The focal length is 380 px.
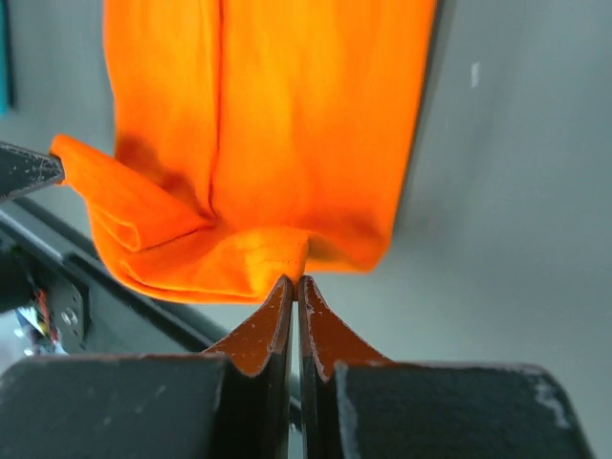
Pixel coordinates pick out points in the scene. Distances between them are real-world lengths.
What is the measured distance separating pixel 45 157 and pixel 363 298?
207 mm

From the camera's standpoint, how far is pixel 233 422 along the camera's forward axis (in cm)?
3.5

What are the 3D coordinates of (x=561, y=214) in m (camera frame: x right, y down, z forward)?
(0.101, -0.007, 0.146)

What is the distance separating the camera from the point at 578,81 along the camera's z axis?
0.133 metres

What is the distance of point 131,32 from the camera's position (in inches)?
9.07

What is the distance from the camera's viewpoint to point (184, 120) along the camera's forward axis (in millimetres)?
225

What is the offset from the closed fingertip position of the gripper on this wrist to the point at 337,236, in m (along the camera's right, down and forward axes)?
(0.019, -0.018, 0.033)

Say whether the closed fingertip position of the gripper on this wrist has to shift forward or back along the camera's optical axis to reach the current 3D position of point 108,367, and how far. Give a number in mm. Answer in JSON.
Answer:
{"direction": "back", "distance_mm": 116}

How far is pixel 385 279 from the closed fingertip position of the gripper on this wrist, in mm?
63

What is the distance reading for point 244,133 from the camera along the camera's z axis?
0.206 m

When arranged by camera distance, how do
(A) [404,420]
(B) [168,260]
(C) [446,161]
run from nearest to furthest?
(A) [404,420] → (C) [446,161] → (B) [168,260]

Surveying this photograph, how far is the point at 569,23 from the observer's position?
130mm

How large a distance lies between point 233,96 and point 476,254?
148mm

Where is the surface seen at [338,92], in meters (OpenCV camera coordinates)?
(0.015, -0.065, 0.172)

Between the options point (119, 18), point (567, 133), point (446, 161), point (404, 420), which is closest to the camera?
point (404, 420)

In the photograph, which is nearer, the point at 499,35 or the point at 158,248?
the point at 499,35

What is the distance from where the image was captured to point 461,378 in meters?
0.033

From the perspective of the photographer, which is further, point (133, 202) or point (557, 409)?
point (133, 202)

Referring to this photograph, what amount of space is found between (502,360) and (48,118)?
0.376 metres

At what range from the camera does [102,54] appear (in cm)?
25.9

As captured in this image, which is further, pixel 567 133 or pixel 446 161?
pixel 446 161

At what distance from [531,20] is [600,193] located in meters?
0.069

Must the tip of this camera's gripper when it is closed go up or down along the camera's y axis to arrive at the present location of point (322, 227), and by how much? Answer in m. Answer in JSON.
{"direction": "up", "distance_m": 0.023}

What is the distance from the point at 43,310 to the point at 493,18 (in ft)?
1.512

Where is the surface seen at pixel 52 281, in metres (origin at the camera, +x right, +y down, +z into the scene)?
(-0.251, 0.048, 0.366)

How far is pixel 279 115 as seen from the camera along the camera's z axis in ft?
0.627

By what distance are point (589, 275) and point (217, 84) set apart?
199 mm
